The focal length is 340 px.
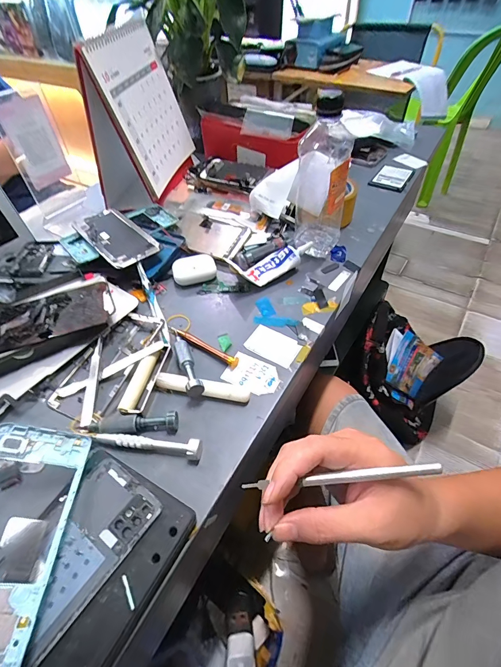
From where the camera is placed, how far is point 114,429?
1.049 ft

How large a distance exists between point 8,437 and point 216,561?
53.8 centimetres

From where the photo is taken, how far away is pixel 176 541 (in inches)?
10.09

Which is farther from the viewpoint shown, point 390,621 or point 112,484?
point 390,621

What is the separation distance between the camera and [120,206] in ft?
2.197

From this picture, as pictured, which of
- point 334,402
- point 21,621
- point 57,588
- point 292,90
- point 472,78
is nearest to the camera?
point 21,621

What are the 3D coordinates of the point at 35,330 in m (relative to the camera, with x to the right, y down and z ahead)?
(-0.240, -0.004, 0.374)

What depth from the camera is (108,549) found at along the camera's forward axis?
0.823ft

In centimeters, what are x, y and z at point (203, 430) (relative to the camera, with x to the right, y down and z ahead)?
(-4.6, 9.5, 32.8)

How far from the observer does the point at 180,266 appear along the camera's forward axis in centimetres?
46.2

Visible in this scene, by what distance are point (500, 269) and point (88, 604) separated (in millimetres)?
1850

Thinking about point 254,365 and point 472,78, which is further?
point 472,78

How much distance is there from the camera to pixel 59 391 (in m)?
0.355

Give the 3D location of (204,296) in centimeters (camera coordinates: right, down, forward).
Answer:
(-6.2, -5.0, 44.9)

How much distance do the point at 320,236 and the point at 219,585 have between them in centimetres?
66.3

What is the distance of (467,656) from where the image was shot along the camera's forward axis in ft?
0.960

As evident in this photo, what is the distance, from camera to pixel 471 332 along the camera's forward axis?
1.298m

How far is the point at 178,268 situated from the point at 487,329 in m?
1.319

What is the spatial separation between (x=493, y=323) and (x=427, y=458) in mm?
683

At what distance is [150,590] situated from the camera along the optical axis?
23.7 cm

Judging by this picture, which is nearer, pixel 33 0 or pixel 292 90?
pixel 292 90

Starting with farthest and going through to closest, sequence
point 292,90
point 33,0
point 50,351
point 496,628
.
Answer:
point 33,0 → point 292,90 → point 50,351 → point 496,628

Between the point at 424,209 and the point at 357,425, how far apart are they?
5.899 feet
